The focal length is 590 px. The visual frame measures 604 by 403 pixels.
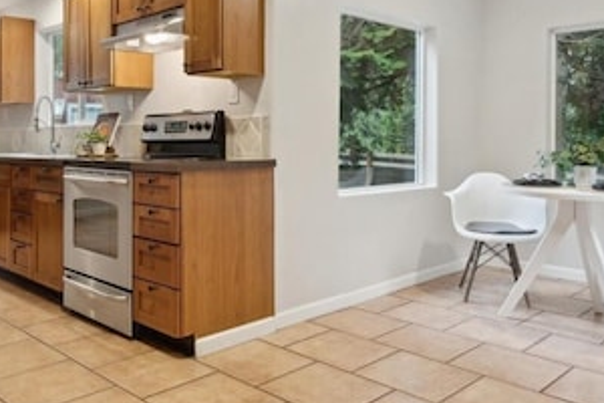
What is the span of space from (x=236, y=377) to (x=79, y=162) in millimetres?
1549

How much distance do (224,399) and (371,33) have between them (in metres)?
2.68

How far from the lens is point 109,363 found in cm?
276

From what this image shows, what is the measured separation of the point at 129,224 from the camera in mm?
3016

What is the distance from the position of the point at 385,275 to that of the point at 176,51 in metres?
2.07

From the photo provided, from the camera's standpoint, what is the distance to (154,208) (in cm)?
289

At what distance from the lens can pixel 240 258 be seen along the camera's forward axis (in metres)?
3.09

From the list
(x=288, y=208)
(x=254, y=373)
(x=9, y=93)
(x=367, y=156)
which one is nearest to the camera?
(x=254, y=373)

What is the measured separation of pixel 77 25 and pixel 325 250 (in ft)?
8.01

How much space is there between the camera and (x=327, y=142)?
3.53 m

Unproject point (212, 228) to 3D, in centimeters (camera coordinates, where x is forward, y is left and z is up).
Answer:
(293, 46, -13)

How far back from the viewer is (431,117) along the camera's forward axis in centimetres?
457

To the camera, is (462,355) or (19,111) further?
(19,111)

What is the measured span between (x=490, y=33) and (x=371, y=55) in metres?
1.35

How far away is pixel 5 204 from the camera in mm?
4077

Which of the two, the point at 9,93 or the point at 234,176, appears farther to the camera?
the point at 9,93

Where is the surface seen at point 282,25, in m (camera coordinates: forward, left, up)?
(3.20, 0.12, 0.99)

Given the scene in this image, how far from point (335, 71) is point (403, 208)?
120 centimetres

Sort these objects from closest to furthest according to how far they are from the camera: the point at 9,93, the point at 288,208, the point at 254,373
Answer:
the point at 254,373 → the point at 288,208 → the point at 9,93

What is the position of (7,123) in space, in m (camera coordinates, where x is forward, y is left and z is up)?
(5.64, 3.02, 0.79)

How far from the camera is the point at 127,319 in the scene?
308cm

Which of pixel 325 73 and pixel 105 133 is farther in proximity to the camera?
pixel 105 133

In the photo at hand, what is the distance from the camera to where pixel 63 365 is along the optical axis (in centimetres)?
271
